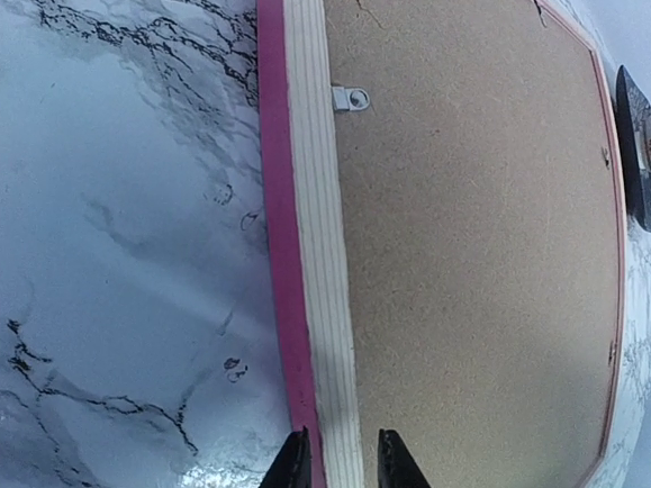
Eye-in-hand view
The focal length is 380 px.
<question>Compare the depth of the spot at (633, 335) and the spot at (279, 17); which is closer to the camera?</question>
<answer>spot at (279, 17)</answer>
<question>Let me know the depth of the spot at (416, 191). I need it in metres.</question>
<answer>0.137</answer>
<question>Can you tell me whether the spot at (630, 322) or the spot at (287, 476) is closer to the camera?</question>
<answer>spot at (287, 476)</answer>
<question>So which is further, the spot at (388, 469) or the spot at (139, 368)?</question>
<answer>spot at (139, 368)</answer>
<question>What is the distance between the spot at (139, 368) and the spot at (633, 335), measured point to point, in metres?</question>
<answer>0.531</answer>
